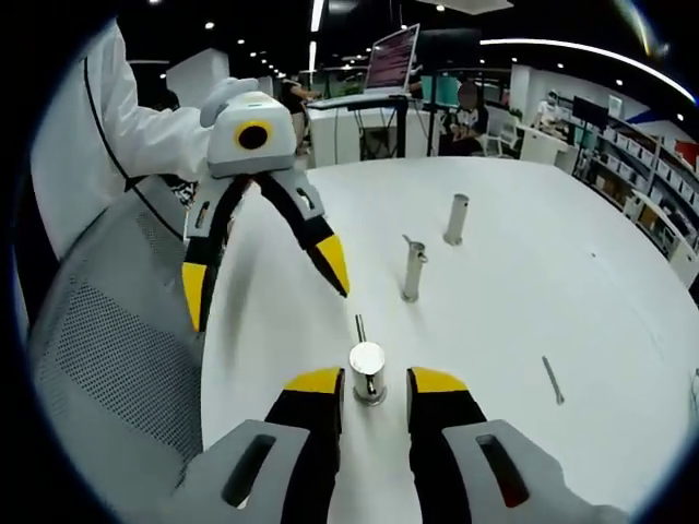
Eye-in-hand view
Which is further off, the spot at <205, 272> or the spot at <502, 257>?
The spot at <502, 257>
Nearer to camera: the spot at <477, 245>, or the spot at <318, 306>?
The spot at <318, 306>
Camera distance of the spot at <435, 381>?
9.0 centimeters
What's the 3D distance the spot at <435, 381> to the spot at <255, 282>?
22.7 centimeters
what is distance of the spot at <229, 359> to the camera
17.7 centimeters
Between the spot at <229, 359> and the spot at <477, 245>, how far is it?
31.8 centimeters
